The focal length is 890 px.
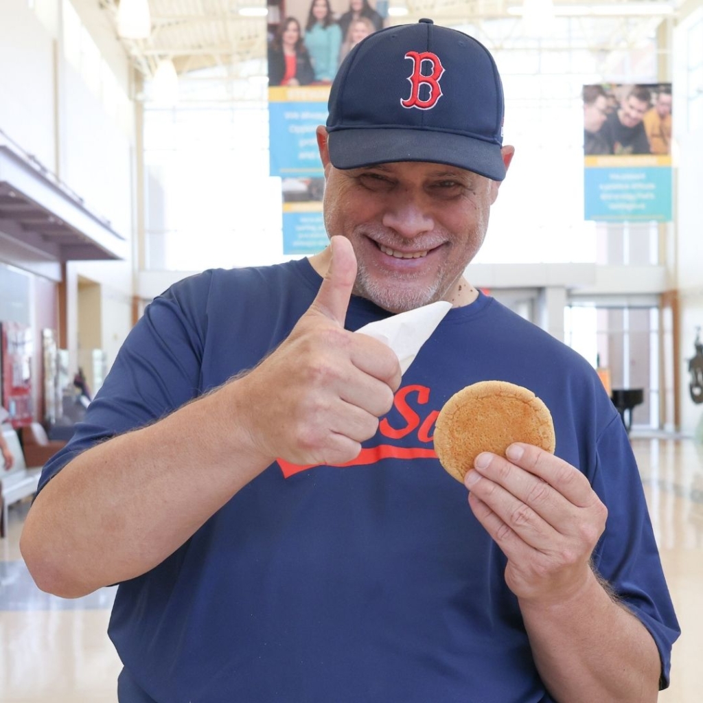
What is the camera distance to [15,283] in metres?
13.0

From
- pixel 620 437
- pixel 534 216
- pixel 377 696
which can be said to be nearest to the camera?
pixel 377 696

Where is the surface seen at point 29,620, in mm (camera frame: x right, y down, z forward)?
(-2114, 1771, 5855)

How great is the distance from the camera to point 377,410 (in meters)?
1.13

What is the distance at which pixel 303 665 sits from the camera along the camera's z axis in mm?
1367

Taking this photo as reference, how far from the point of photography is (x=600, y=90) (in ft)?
46.9

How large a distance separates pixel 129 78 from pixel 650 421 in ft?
54.9

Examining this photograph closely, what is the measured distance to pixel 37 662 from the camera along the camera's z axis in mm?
5094

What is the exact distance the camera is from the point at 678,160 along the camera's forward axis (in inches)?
910

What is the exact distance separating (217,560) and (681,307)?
23558 millimetres

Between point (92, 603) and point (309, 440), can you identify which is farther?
point (92, 603)

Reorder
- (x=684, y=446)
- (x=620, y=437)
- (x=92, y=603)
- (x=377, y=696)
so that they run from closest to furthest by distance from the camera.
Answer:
(x=377, y=696), (x=620, y=437), (x=92, y=603), (x=684, y=446)

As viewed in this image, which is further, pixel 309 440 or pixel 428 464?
pixel 428 464

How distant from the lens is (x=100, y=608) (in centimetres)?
615

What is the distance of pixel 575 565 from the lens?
1.32 m

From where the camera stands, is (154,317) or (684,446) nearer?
(154,317)

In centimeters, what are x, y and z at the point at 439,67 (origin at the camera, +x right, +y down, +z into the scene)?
(15, -49, 155)

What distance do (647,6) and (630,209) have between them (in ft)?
27.9

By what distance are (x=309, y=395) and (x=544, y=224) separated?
23610mm

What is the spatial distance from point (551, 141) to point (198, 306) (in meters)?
23.6

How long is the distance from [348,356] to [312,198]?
12.2m

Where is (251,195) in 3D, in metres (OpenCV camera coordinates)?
(-2.69, -4.20, 23.97)

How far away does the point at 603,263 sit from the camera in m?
24.4
